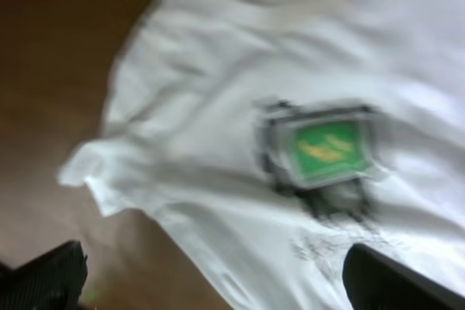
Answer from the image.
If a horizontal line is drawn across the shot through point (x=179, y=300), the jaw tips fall above it.
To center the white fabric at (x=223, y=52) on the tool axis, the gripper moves 0in right and 2in up.
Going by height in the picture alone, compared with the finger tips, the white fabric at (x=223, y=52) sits higher.
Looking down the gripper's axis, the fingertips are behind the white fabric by 9in.
